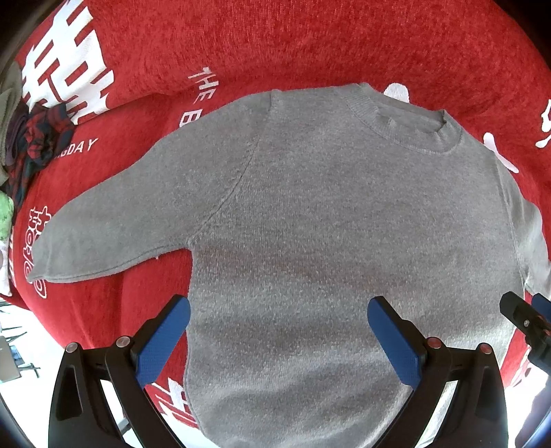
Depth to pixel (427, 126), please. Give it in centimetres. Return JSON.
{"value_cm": 20.9}
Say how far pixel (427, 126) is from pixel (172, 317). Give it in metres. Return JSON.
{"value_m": 0.335}
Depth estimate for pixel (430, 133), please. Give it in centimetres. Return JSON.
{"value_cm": 20.4}
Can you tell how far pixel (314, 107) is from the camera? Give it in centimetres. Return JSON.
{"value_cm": 21.6}
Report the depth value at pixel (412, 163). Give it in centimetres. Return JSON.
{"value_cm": 19.7}
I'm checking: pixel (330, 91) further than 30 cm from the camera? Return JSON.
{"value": false}
